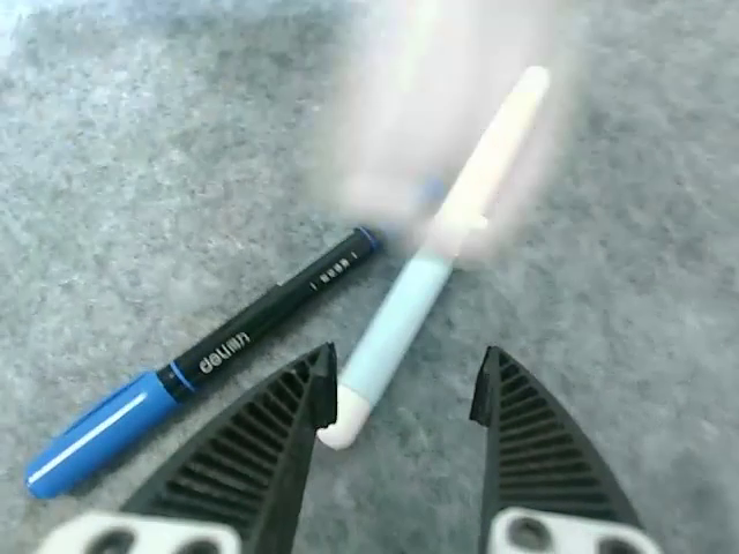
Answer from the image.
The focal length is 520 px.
distance camera the pale blue pen at pixel x=387, y=323
Answer in inches. No need to be exact. Spell it out.
Answer:
Six inches.
distance camera the grey felt mat at pixel x=139, y=139
Answer in inches. No need to be exact. Spell it out.
Answer:
Seven inches.
distance camera the marker at pixel x=248, y=328
Answer in inches. No need to be exact. Spell it out.
Answer:
Six inches.
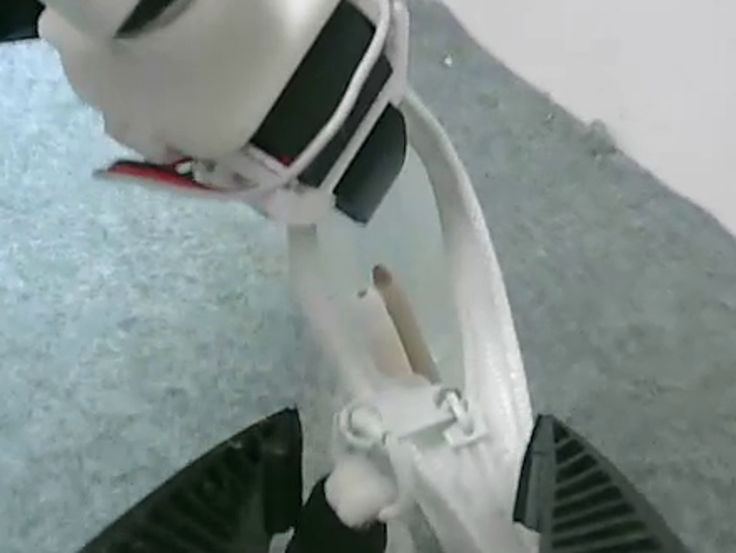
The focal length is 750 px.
distance camera the surface at x=317, y=19
Answer in inches. No need to be exact. Spell it out.
Answer:
Five inches.
distance camera the surface at x=641, y=283
Answer in inches. No need to be exact. Spell it out.
Answer:
Twenty inches.
distance camera the surface at x=609, y=343
Answer in inches. No need to be exact. Spell it out.
Answer:
Eighteen inches.
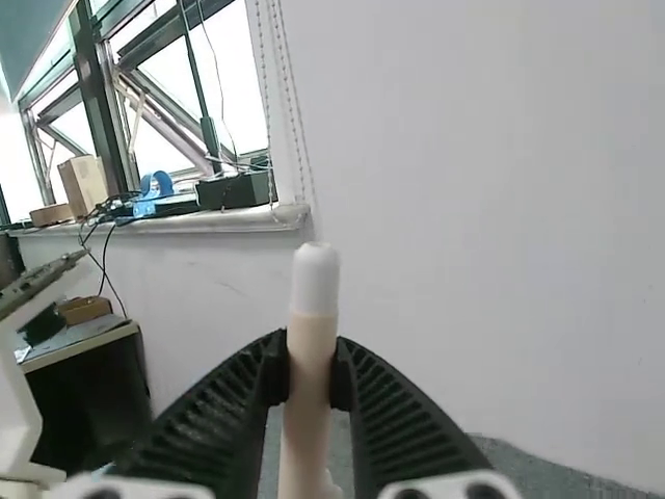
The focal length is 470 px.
distance camera the cream-white pen at pixel x=315, y=286
Answer in inches. No need to be exact. Spell it out.
Answer:
Five inches.
distance camera the surface at x=616, y=112
Answer in inches. No need to be exact. Spell it out.
Answer:
Fifteen inches.
distance camera the surface at x=53, y=125
Answer in inches. No need to be exact. Spell it out.
Answer:
Seventy-one inches.
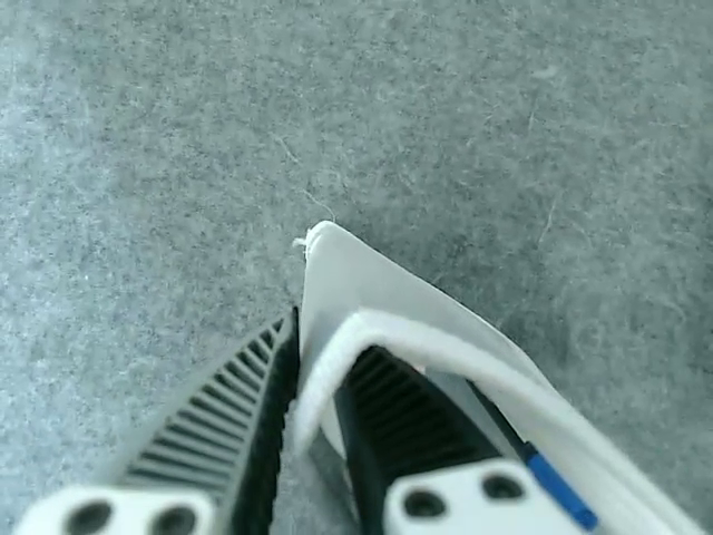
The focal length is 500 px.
distance camera the surface at x=653, y=97
Answer in inches. No need to be exact. Spell it out.
Answer:
Fifteen inches.
distance camera the surface at x=601, y=132
Answer in inches. No need to be exact. Spell it out.
Answer:
Fourteen inches.
distance camera the surface at x=455, y=221
Answer in inches. No need to be exact. Spell it out.
Answer:
Thirteen inches.
